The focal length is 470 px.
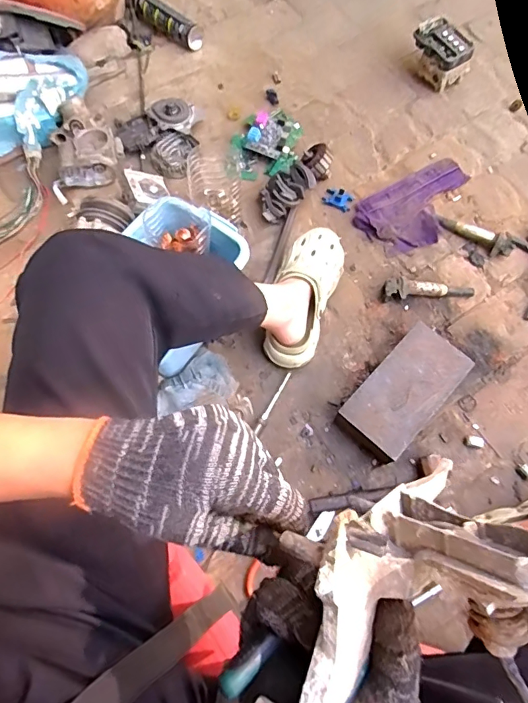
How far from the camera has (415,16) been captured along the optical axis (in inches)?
43.26

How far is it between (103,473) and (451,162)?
969 mm

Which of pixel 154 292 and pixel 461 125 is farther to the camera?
pixel 461 125

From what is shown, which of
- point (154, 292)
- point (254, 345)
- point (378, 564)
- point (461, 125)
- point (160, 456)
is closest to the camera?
point (378, 564)

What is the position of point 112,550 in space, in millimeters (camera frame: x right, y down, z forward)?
(-143, 188, 440)

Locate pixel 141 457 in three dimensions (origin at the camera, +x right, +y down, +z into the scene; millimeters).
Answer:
(-70, 60, 266)

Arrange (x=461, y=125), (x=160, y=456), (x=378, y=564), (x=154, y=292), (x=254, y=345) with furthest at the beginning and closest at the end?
(x=461, y=125) > (x=254, y=345) > (x=154, y=292) > (x=160, y=456) > (x=378, y=564)

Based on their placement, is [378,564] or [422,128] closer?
[378,564]

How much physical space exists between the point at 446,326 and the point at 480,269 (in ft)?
0.471

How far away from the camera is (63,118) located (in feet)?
3.210

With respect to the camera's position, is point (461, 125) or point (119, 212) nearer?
point (119, 212)

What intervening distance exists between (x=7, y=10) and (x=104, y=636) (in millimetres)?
1123

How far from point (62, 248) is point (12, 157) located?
0.728m

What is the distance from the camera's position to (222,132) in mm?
1038

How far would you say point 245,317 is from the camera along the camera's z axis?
661 mm

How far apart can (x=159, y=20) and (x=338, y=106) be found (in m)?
0.496

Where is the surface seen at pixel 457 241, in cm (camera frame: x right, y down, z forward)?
(38.3, -21.9, 92.5)

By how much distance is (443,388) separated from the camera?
2.506 ft

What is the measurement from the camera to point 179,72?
108.9cm

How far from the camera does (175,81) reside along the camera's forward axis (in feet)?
3.559

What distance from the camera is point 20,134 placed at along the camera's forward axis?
0.977 m

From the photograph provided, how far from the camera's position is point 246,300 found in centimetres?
67.6

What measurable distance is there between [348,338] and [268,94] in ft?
1.970
